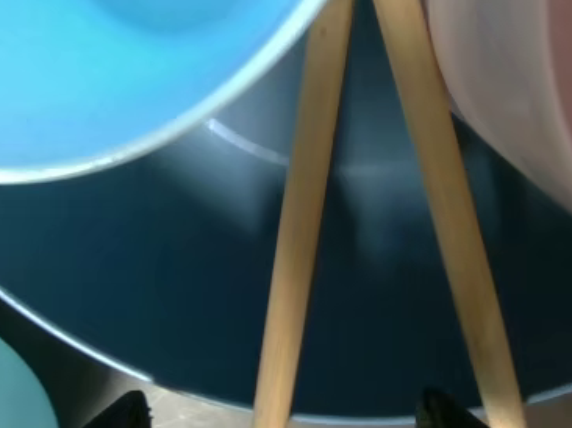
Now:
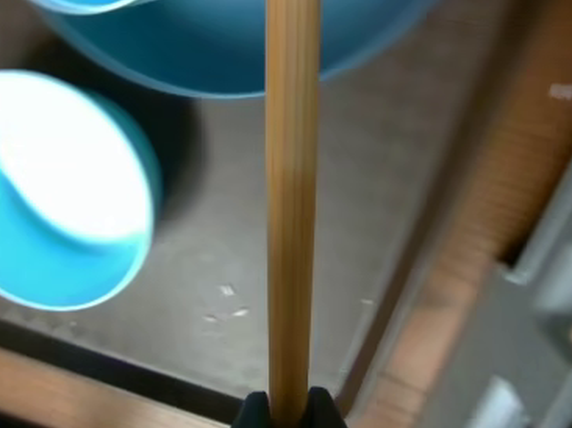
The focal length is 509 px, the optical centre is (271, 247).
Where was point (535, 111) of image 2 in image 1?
out of view
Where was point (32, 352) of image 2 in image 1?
out of view
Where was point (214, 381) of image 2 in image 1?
out of view
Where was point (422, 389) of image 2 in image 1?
out of view
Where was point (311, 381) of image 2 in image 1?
out of view
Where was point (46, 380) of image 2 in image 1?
out of view
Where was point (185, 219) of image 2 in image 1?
out of view
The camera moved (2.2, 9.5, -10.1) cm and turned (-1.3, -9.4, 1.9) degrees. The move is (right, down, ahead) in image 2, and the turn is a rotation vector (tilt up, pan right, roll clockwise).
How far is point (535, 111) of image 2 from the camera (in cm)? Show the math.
In image 1: out of view, so can't triangulate
Estimated depth ≈ 23.8 cm
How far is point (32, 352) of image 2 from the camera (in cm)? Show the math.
In image 1: out of view, so can't triangulate
Estimated depth ≈ 33.5 cm
